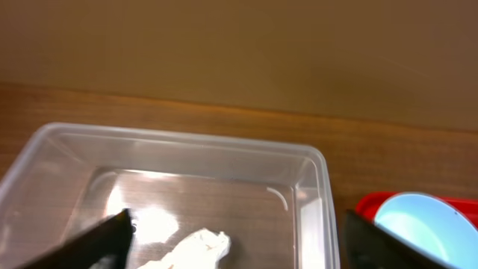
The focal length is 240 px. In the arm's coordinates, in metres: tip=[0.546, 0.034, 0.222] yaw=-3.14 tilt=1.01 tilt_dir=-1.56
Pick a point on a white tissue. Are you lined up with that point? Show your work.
White tissue: pixel (198, 252)
Where the gripper would land if lowered vertically: (237, 262)
Error right in the picture: about -0.042 m
Error up in the picture: about 0.006 m
Picture right, in the arm's axes = (cos(yaw), sin(yaw)) = (cos(-3.14), sin(-3.14)) = (-1.000, -0.002)
Picture up, in the arm's axes = (-sin(yaw), cos(yaw)) = (0.002, -1.000)
Move = error right * picture right + error up * picture up = -0.042 * (-1.000, -0.002) + 0.006 * (0.002, -1.000) = (0.042, -0.006) m
Goal = tip + move = (0.546, 0.034) + (0.042, -0.006) = (0.588, 0.028) m
Length of the move = sqrt(0.042^2 + (-0.006)^2) = 0.042 m
Lined up (within 0.02 m)? 0.042 >= 0.02, so no
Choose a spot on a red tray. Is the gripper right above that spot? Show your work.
Red tray: pixel (369, 205)
Where the gripper would land if lowered vertically: (237, 262)
Error right in the picture: about 0.173 m
Error up in the picture: about 0.069 m
Picture right, in the arm's axes = (cos(yaw), sin(yaw)) = (cos(-3.14), sin(-3.14)) = (-1.000, -0.002)
Picture up, in the arm's axes = (-sin(yaw), cos(yaw)) = (0.002, -1.000)
Move = error right * picture right + error up * picture up = 0.173 * (-1.000, -0.002) + 0.069 * (0.002, -1.000) = (-0.173, -0.069) m
Goal = tip + move = (0.546, 0.034) + (-0.173, -0.069) = (0.373, -0.035) m
Length of the move = sqrt((-0.173)^2 + (-0.069)^2) = 0.186 m
Lined up (within 0.02 m)? 0.186 >= 0.02, so no
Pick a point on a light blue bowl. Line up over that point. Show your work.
Light blue bowl: pixel (419, 219)
Where the gripper would land if lowered vertically: (237, 262)
Error right in the picture: about 0.230 m
Error up in the picture: about 0.051 m
Picture right, in the arm's axes = (cos(yaw), sin(yaw)) = (cos(-3.14), sin(-3.14)) = (-1.000, -0.002)
Picture up, in the arm's axes = (-sin(yaw), cos(yaw)) = (0.002, -1.000)
Move = error right * picture right + error up * picture up = 0.230 * (-1.000, -0.002) + 0.051 * (0.002, -1.000) = (-0.230, -0.051) m
Goal = tip + move = (0.546, 0.034) + (-0.230, -0.051) = (0.316, -0.017) m
Length of the move = sqrt((-0.230)^2 + (-0.051)^2) = 0.236 m
Lined up before moving (within 0.02 m)? 0.236 >= 0.02, so no
